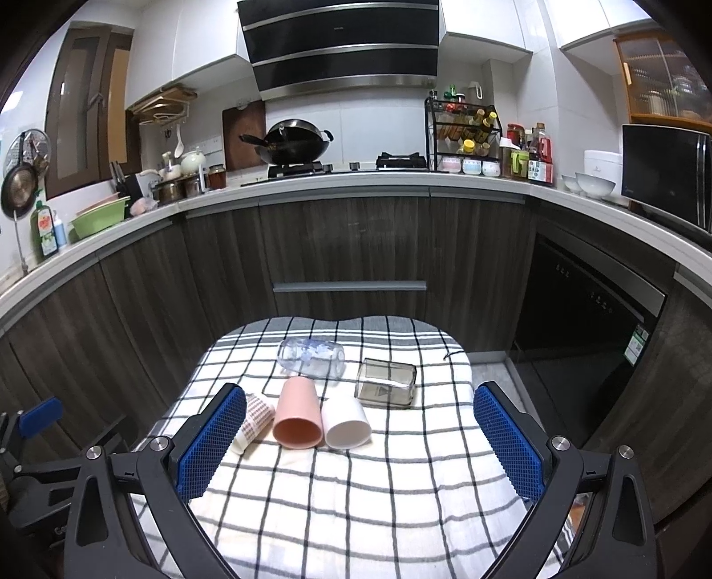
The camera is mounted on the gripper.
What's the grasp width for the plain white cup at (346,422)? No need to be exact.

About 6 centimeters.

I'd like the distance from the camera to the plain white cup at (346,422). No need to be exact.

About 35 centimeters.

